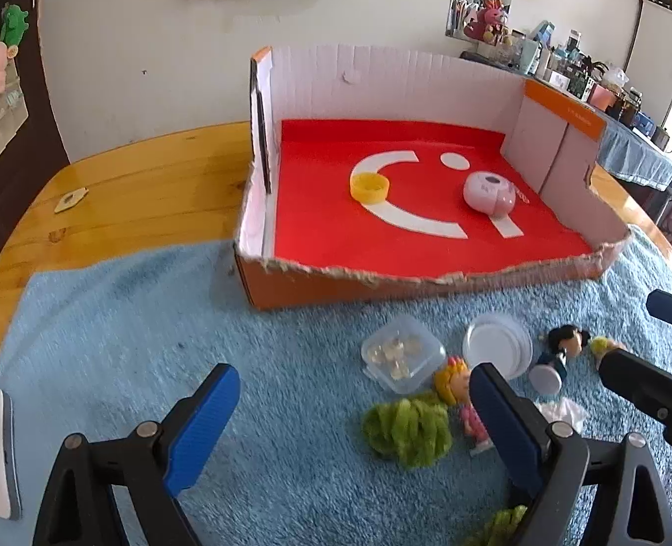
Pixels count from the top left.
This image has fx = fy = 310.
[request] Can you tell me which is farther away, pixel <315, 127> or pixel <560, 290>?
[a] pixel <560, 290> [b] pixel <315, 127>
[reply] b
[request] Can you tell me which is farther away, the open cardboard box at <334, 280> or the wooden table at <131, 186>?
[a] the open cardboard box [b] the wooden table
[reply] b
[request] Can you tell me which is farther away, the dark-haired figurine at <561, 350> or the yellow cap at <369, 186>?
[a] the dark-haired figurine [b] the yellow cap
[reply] b
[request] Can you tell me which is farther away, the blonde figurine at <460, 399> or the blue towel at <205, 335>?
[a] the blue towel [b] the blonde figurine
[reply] a
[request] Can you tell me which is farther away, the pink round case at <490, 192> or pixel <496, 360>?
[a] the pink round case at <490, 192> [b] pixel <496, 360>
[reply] a
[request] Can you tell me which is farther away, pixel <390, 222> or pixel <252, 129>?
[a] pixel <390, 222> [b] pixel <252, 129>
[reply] a
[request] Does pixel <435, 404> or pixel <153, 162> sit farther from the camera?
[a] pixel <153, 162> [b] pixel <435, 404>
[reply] a
